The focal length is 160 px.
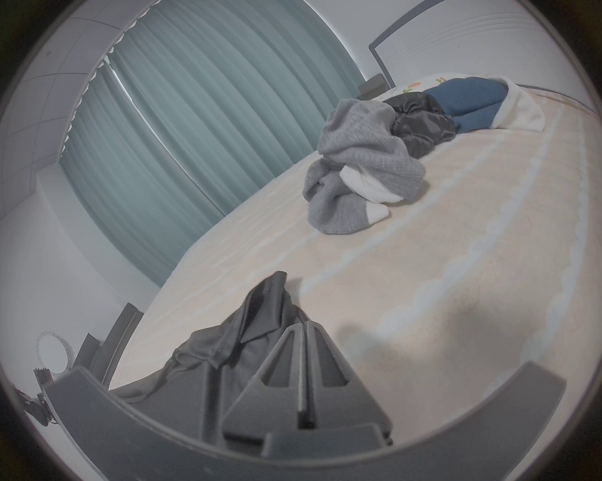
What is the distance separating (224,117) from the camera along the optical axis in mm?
1014

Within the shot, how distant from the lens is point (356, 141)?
0.576ft

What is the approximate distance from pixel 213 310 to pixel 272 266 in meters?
0.134

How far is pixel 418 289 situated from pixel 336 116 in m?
0.267

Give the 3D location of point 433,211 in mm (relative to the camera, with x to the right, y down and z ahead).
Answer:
(134, -30, 134)

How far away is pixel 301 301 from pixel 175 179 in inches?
66.48

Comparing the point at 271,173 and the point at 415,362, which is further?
the point at 271,173

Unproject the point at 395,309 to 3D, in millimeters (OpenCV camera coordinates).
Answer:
(67, 49, 100)

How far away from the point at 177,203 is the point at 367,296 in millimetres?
1801

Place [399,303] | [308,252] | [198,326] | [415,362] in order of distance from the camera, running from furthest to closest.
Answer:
[198,326], [308,252], [399,303], [415,362]

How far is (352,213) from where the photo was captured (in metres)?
0.193

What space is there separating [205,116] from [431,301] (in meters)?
1.604

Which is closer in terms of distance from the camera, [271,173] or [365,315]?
[365,315]

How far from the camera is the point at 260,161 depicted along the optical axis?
4.111 ft

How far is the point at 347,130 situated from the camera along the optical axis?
0.191 meters

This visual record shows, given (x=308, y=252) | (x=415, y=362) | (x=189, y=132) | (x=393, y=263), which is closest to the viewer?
(x=415, y=362)

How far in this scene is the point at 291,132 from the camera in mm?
1160

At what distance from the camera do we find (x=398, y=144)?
147 mm

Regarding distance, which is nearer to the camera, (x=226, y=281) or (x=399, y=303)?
(x=399, y=303)

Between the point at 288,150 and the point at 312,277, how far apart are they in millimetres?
1324

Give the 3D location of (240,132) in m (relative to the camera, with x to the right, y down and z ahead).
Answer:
(-0.483, -0.866, 1.102)

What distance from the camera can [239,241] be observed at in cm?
42.9

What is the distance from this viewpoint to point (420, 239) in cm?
12.5
